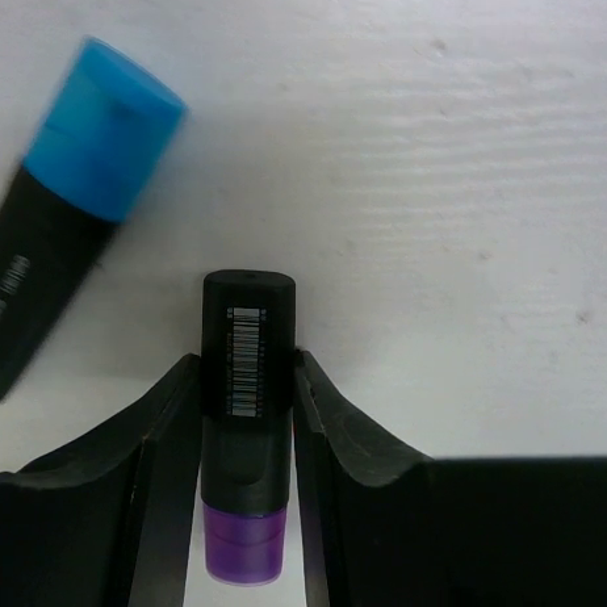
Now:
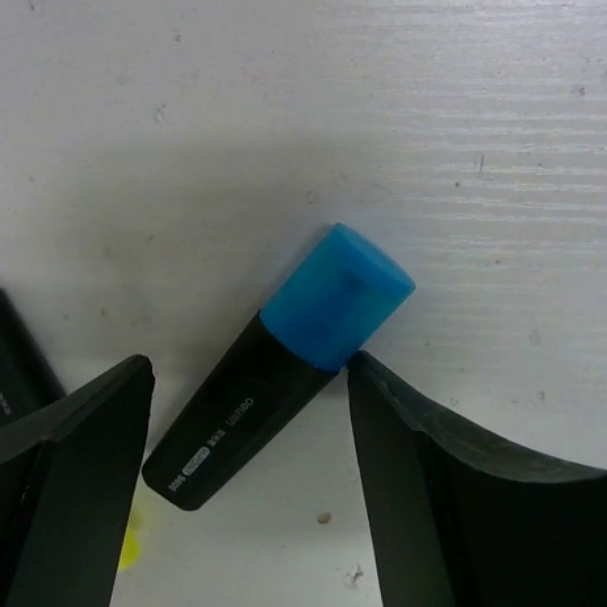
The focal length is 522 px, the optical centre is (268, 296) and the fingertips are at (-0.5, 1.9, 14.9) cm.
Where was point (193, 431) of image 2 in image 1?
out of view
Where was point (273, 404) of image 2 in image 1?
[53, 263]
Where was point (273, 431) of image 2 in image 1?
[61, 298]
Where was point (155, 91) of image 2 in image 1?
out of view
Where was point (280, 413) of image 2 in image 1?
[62, 273]
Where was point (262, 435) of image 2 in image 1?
[47, 303]
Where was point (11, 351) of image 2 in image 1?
out of view
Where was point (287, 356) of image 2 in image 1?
[56, 202]
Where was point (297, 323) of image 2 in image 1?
[65, 164]
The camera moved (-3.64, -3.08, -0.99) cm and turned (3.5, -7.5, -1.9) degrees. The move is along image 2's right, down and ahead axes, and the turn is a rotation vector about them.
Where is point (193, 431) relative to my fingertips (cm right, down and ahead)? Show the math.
Match in image 1: out of view, so can't triangulate
Depth ≈ 15.3 cm
Right of the camera = (x − centre x) × depth / focal length = (193 − 268) × 15.3 / 522 = -2.2 cm
Down from the camera = (y − centre y) × depth / focal length = (431 − 296) × 15.3 / 522 = 4.0 cm
From the fingertips = (right, down, depth) − fingertips = (-2.2, 4.0, 15.3) − (-0.5, 1.9, 14.9) = (-1.7, 2.1, 0.4) cm
Between the fingers? maybe
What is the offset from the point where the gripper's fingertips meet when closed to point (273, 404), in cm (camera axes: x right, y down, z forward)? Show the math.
Match in image 1: (53, 263)
Lens distortion: small
Corrected for the turn = (53, 263) rotated by (-3.5, 7.5, 1.9) degrees = (130, 290)
Disparity in x = 130 − 273 = -143 px
Pixels from centre = 130 − 268 = -138 px
Depth = (focal length × move right − pixels from centre × move ahead) / disparity = (522 × (-3.64) − (-138) × (-0.99)) / (-143) = (-1900.08 − 136.62) / (-143) = -2036.7 / (-143) = 14.2 cm
Right of the camera = (x − centre x) × depth / focal length = (273 − 268) × 14.2 / 522 = 0.1 cm
Down from the camera = (y − centre y) × depth / focal length = (404 − 296) × 14.2 / 522 = 2.9 cm
From the fingertips = (right, down, depth) − fingertips = (0.1, 2.9, 14.2) − (-0.5, 1.9, 14.9) = (0.6, 1.0, -0.7) cm
Between the fingers? yes
